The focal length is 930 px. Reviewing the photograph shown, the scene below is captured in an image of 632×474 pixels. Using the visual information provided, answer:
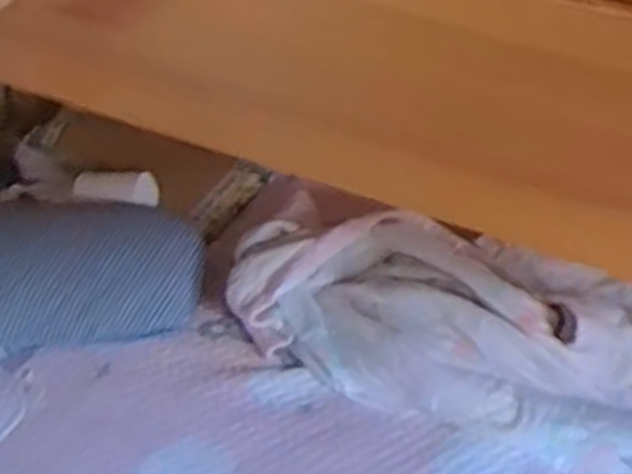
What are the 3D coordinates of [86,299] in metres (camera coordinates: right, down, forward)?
(-0.364, 0.100, 1.464)

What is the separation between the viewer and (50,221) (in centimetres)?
154.2

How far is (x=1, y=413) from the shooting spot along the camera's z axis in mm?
1356

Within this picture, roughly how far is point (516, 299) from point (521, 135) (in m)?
1.02

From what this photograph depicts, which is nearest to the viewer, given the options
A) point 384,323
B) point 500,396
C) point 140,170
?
point 500,396

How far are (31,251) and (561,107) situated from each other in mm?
1249

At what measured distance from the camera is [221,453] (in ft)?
4.36

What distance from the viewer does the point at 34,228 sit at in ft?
5.00

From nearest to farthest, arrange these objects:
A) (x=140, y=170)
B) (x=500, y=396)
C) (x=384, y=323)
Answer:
(x=500, y=396) < (x=384, y=323) < (x=140, y=170)

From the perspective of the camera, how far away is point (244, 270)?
143.7 centimetres

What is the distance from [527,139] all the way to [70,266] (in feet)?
3.95

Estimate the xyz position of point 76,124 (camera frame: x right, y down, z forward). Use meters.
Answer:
(-0.436, -0.205, 1.671)

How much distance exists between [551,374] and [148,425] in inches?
23.06

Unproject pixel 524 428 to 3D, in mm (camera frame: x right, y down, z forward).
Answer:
(290, 267, 1317)

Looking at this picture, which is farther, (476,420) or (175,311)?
(175,311)

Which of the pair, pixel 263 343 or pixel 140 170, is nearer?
pixel 263 343

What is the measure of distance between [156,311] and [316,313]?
254mm

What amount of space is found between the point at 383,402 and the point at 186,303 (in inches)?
13.90

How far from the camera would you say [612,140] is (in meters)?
0.38

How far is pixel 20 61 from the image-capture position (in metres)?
0.45

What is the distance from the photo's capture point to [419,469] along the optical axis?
1.32m

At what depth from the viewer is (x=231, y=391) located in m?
1.39

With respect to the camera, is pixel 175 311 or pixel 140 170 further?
pixel 140 170
